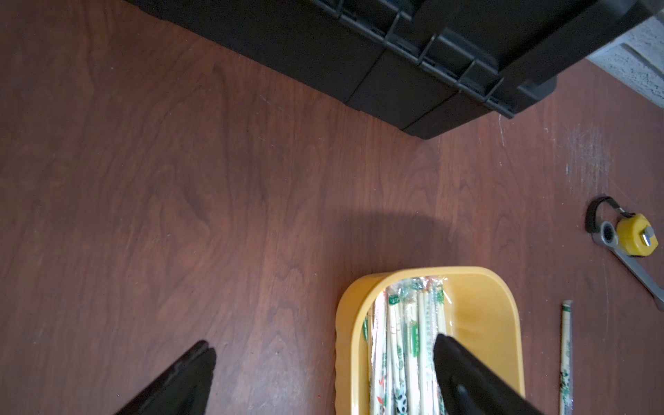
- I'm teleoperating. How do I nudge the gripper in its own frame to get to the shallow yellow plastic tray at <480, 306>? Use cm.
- Right by 14.9 cm, then down by 9.1 cm, then forward by 10.0 cm.
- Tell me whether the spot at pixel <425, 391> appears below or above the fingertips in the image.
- Below.
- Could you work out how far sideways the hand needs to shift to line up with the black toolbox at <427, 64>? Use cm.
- Right by 6.4 cm.
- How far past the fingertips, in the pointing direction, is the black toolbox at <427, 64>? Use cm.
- ~11.0 cm.
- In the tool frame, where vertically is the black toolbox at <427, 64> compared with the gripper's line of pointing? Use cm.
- Up by 9.9 cm.
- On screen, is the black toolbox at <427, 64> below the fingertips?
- No.
